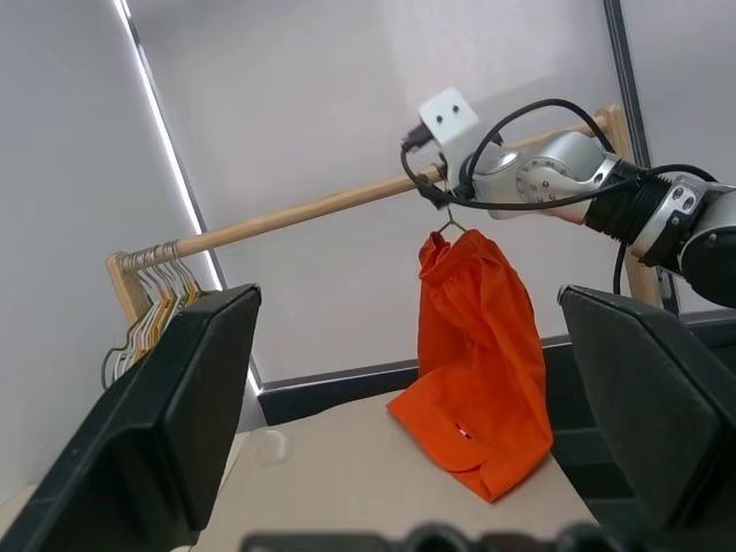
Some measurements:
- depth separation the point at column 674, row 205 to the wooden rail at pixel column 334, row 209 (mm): 350
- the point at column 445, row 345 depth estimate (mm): 664
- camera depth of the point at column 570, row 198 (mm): 345
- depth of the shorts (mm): 587
